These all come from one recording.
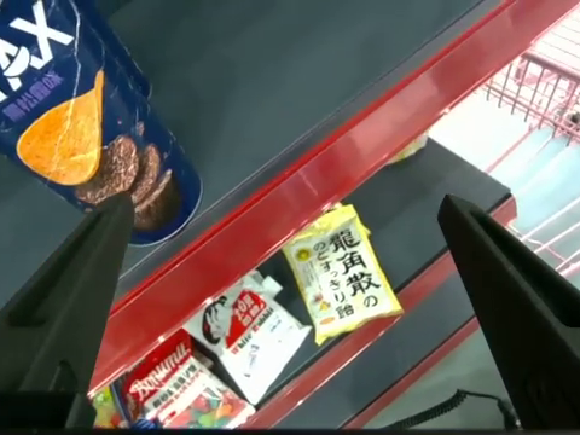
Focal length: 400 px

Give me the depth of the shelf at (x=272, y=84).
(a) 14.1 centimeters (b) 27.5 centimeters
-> b
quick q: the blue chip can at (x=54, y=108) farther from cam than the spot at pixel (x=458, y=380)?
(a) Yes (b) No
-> b
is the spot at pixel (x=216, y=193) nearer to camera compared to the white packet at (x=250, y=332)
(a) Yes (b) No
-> a
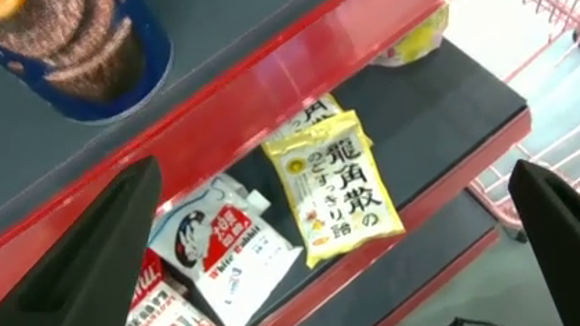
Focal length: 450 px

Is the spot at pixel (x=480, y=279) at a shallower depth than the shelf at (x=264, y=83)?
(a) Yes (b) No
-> b
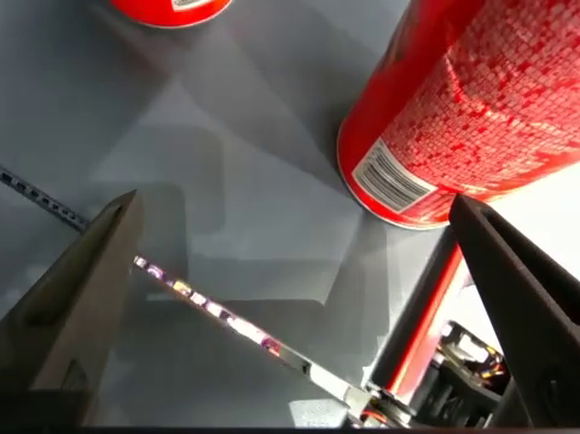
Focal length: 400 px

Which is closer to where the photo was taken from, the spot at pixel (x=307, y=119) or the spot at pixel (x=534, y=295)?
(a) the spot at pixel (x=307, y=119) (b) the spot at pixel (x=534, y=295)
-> b
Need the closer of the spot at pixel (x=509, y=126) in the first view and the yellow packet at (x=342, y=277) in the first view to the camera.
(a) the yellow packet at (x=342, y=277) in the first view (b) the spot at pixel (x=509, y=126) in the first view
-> a
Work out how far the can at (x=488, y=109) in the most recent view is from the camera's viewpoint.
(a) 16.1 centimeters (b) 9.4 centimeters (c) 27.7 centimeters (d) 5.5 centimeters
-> b
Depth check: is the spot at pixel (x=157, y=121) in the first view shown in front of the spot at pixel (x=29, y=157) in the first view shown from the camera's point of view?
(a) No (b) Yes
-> a
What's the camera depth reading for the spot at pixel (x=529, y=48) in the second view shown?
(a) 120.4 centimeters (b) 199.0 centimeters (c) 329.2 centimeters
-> a
